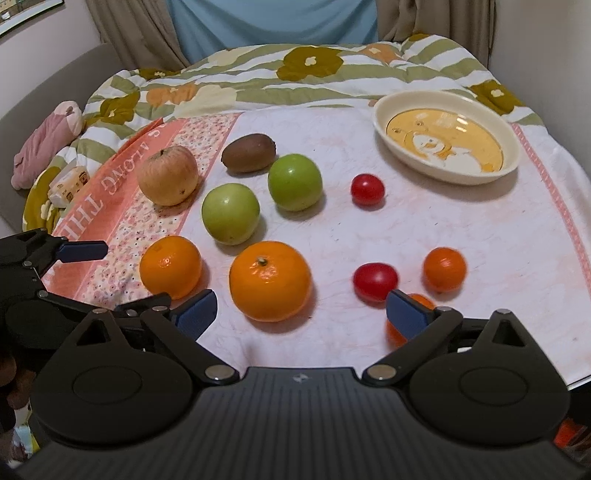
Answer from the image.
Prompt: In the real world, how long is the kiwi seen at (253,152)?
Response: approximately 6.7 cm

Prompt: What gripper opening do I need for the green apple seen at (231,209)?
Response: approximately 5.3 cm

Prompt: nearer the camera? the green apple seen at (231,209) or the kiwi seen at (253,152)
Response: the green apple

